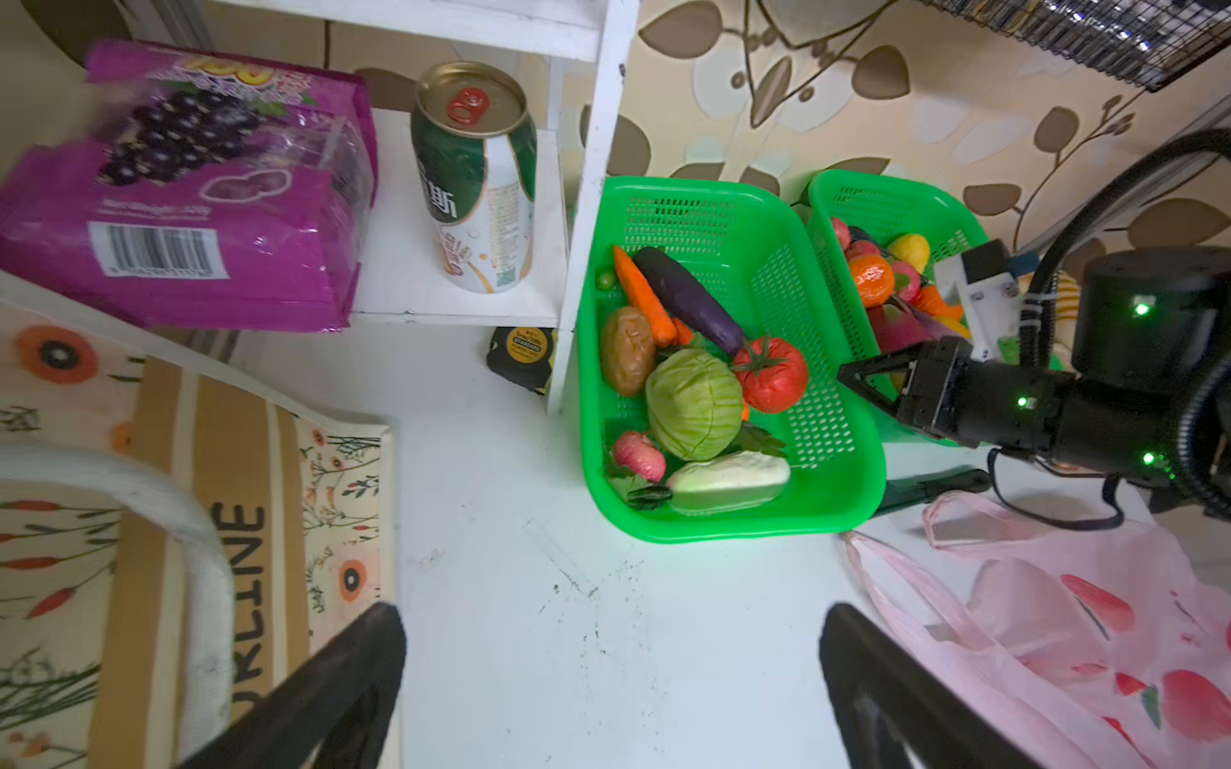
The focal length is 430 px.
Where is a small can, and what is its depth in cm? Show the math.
Pixel: (472, 126)
Opposite edges: (423, 188), (534, 164)
Span in the image = sqrt((534 - 423)^2 + (188 - 164)^2) = 114 px
Physical span ≈ 6.1 cm
Depth = focal length * physical span / span in the image = 430 * 6.1 / 114 = 23.0 cm
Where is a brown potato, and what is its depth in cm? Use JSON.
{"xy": [626, 345], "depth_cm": 43.0}
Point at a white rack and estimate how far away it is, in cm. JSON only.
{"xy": [583, 30], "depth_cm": 16.3}
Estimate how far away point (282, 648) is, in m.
0.234
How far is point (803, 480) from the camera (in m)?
0.425
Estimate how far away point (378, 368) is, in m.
0.437
